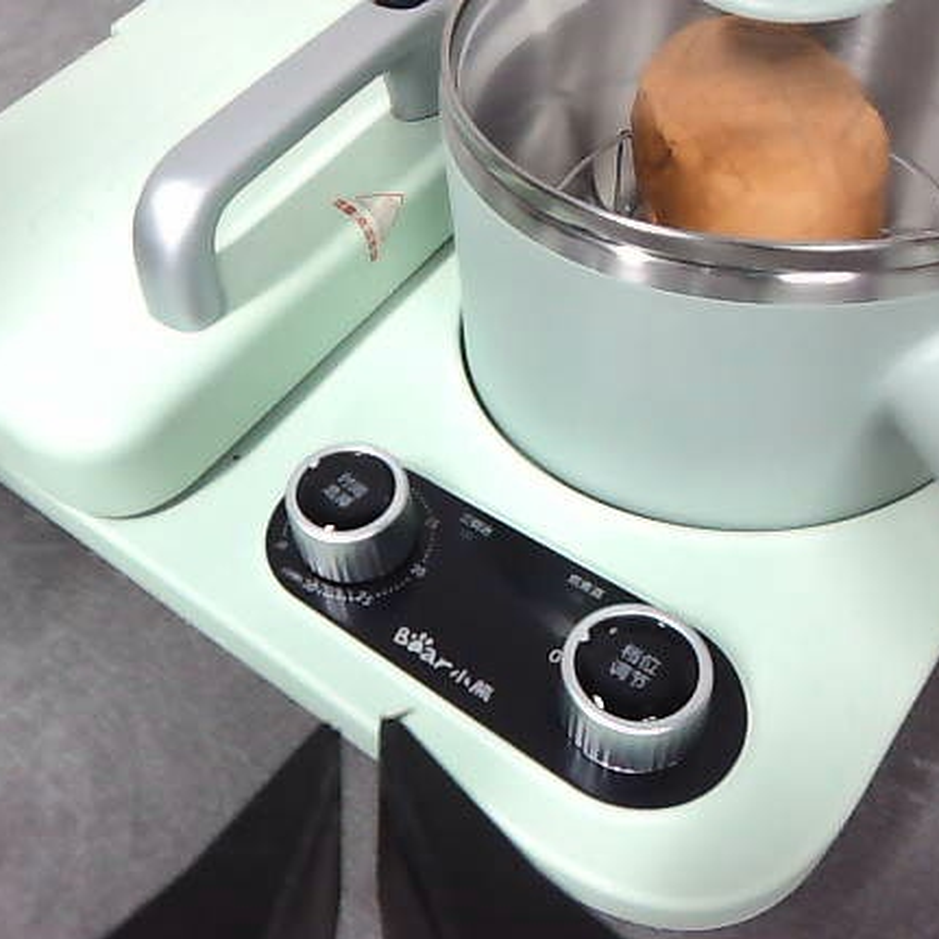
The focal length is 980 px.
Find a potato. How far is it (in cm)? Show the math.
Position in the image: (761, 129)
Edges: (632, 119), (888, 139)
Apparent size = √((888 − 632)² + (139 − 119)²) = 257 px
Real size ≈ 5.6 cm
Depth = focal length × real size / apparent size = 980 × 5.6 / 257 = 21.4 cm
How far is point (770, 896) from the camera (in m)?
0.211
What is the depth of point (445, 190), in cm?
32.1
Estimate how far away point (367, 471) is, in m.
0.261
